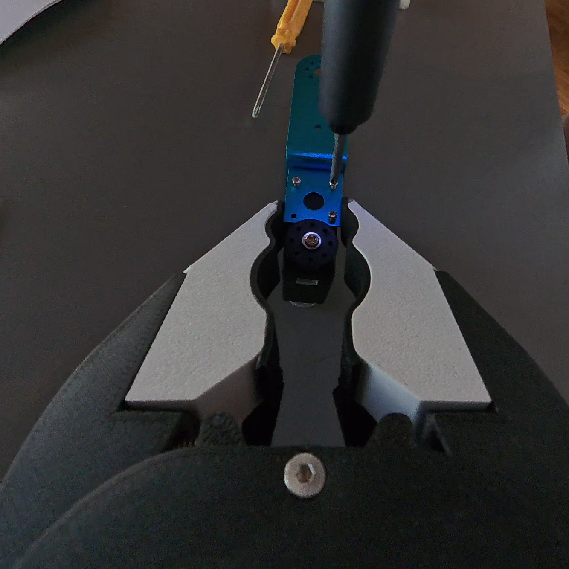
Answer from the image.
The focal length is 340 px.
1. What's the depth to the spot at pixel x=72, y=203? Tell me briefly.
Somewhere near 18.9 cm.
2. What is the depth separation between the spot at pixel x=324, y=411 and the spot at pixel x=118, y=44, the farther of the two? Tell me briefly.
Close to 8.0 cm.
3. how far is the spot at pixel x=118, y=44 from the spot at pixel x=448, y=42 in real life
Tell me briefly.
Best guess: 24.9 cm.
4. Which has the larger depth value, the spot at pixel x=448, y=42 or the spot at pixel x=523, y=333? Tell me briefly.
Looks like the spot at pixel x=448, y=42.
5. Depth estimate for the spot at pixel x=245, y=326, please. Tell me briefly.
8.2 cm.
6. Estimate how far the spot at pixel x=72, y=203 lies from the spot at pixel x=337, y=331 in the physical scene. Tell me briefly.
Looks like 15.4 cm.
